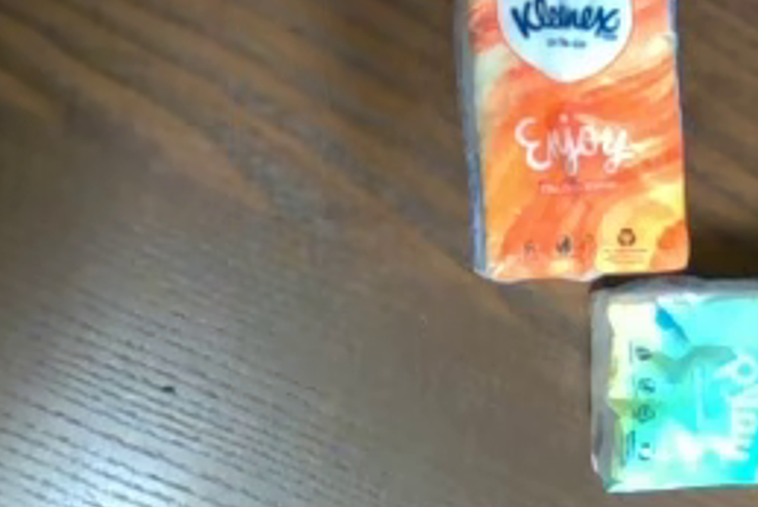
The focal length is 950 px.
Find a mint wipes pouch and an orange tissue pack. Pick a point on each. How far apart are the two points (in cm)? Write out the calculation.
Mint wipes pouch: at (738, 364), depth ≈ 23.8 cm
Orange tissue pack: at (569, 24), depth ≈ 23.0 cm
Difference in the image plane ≈ 9.4 cm
Depth difference = 23.8 - 23.0 = 0.8 cm
Straight-line distance = √(difference in the image plane² + depth difference²) = √(9.4² + 0.8²) = 9.4 cm
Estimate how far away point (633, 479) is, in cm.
24.1
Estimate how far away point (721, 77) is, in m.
0.262
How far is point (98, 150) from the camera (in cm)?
25.0
